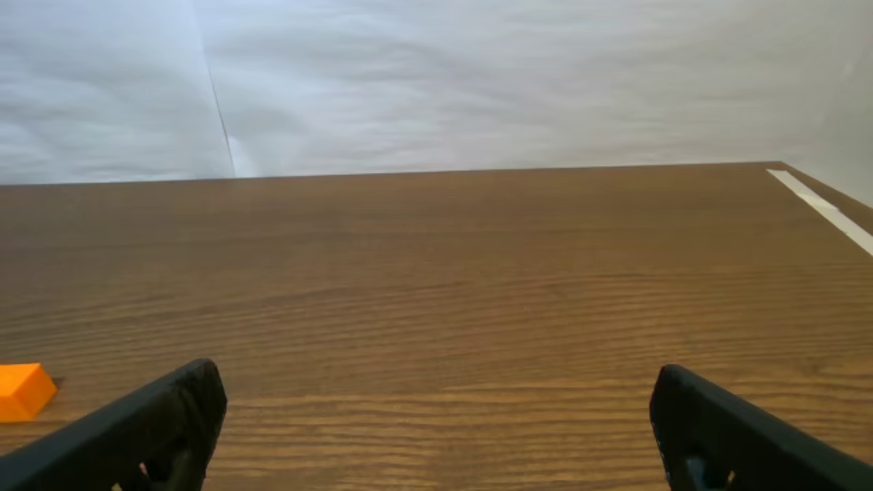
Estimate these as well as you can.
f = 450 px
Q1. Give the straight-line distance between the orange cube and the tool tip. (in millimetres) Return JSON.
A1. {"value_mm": 334}

